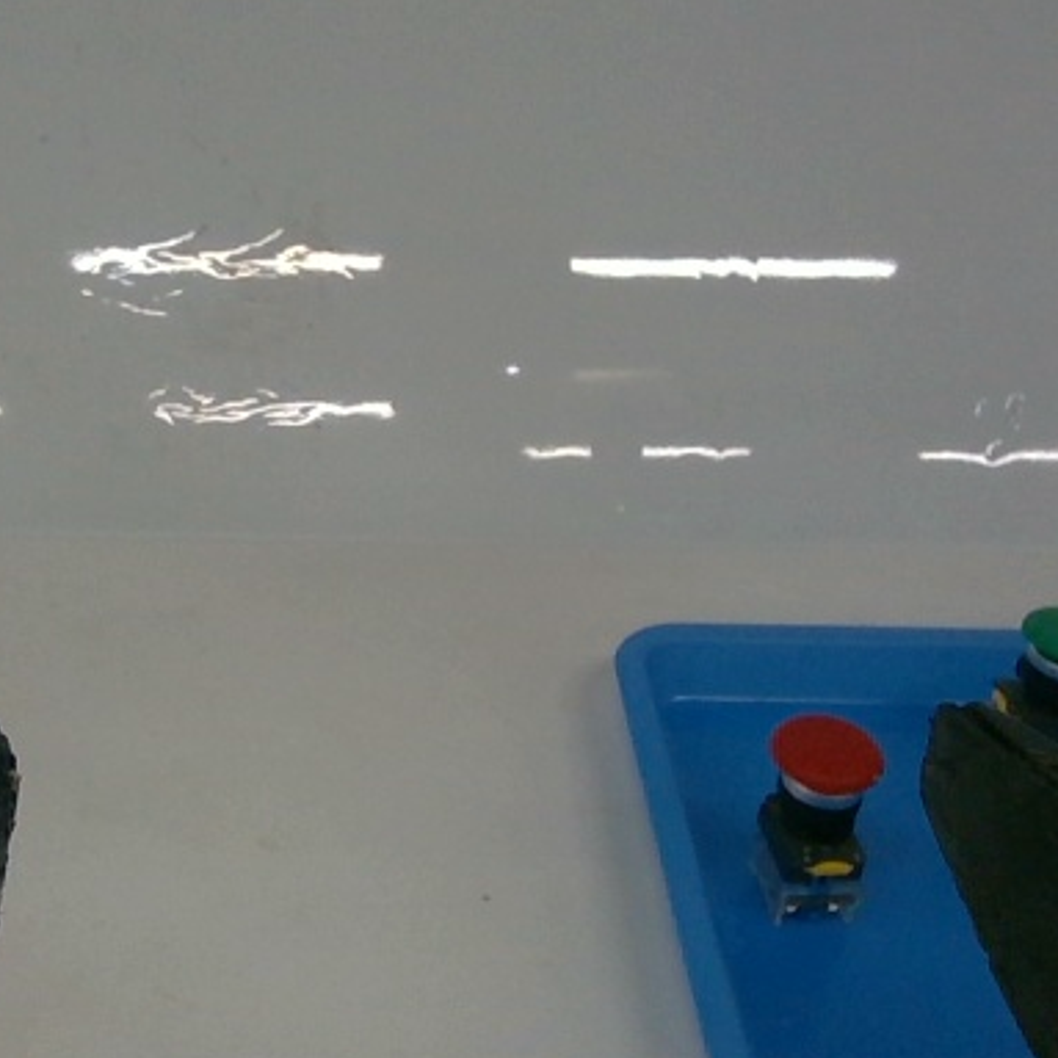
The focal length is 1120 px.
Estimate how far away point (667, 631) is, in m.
0.537
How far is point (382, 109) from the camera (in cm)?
65.9
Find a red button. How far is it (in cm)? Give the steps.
Pixel: (821, 752)
Edges: (774, 755), (882, 755)
Size in pixels = 882 − 774 = 108 px
Real size ≈ 3.8 cm
Depth = focal length × real size ÷ size in pixels = 1120 × 3.8 ÷ 108 = 39.4 cm
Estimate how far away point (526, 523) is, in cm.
69.4
